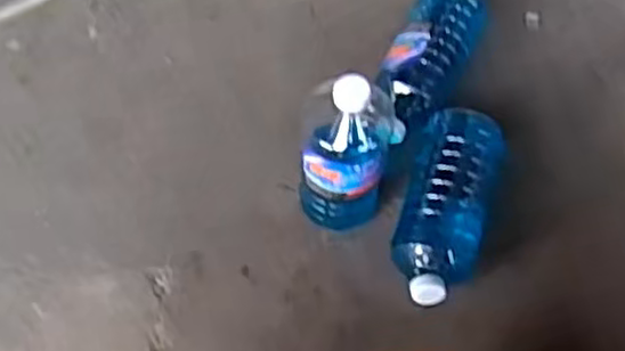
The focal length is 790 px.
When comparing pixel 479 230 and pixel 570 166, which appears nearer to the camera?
pixel 479 230

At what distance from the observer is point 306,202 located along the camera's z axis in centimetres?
97.3

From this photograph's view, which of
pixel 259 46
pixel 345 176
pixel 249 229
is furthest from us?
pixel 259 46

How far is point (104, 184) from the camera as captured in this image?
1.002 metres

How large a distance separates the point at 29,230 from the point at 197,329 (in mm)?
262

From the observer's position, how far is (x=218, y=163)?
1.004 m

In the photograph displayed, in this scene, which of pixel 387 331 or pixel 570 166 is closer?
pixel 387 331

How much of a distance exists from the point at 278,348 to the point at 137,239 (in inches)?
8.84

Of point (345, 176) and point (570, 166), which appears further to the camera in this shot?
point (570, 166)

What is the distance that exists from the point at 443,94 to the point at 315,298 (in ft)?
1.006

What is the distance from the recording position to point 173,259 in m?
0.963

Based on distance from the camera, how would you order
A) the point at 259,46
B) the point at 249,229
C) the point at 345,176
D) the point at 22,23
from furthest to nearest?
1. the point at 259,46
2. the point at 22,23
3. the point at 249,229
4. the point at 345,176

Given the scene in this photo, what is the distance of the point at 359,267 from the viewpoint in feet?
3.116

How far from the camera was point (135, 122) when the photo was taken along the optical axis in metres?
1.018

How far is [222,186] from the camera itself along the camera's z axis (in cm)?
99.4

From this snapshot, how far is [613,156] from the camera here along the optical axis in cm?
102.2

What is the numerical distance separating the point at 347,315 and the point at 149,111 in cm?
36.6

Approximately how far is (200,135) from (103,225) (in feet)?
0.555

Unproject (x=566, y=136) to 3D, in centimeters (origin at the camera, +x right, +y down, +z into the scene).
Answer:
(32.6, -5.1, 105.1)

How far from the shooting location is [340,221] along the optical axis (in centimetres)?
97.1

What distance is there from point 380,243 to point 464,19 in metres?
0.331

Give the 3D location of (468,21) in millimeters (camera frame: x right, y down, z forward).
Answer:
(206, -206, 1067)

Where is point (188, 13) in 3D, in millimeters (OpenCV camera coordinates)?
(-189, -249, 1188)
